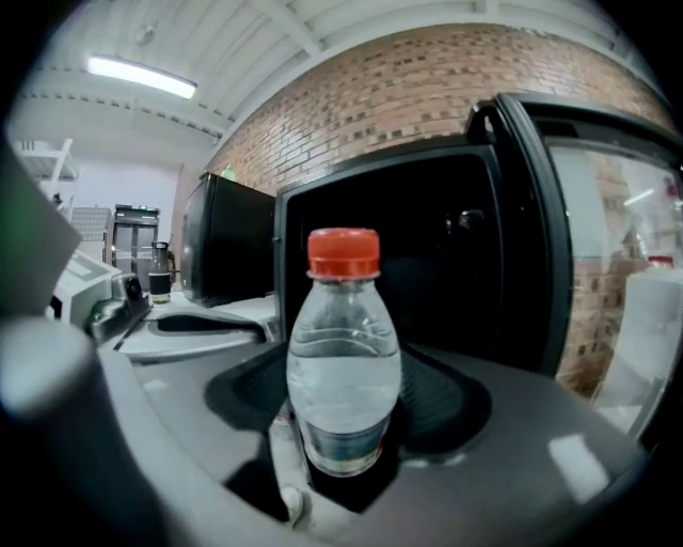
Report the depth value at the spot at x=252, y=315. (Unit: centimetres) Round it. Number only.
43
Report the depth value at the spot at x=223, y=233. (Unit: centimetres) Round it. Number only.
51
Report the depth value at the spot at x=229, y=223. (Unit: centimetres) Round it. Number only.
54
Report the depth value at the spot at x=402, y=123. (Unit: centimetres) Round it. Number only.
50
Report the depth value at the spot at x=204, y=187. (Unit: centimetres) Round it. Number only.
44
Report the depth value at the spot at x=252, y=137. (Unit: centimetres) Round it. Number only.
108
